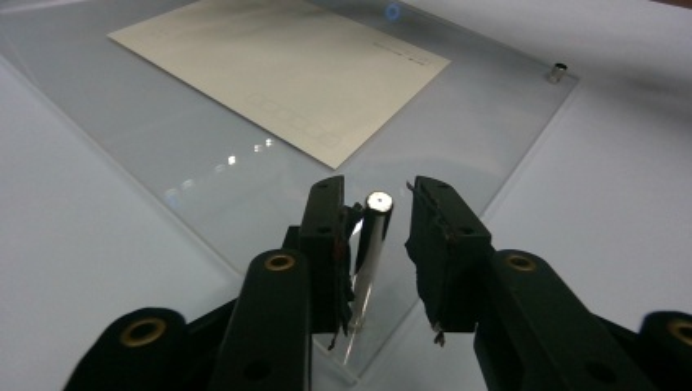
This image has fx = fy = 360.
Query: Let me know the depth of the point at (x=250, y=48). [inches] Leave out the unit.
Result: 11.6
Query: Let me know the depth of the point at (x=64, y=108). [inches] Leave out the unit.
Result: 9.2
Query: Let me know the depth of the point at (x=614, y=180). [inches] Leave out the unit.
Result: 8.9
